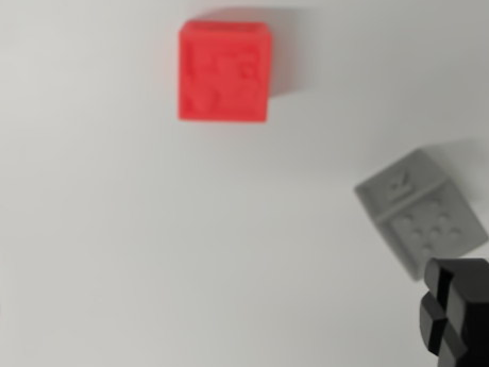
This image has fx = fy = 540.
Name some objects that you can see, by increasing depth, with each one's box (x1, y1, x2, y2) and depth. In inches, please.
red cube block: [179, 21, 272, 121]; 12.5 in
gray cube block: [355, 149, 489, 280]; 13.5 in

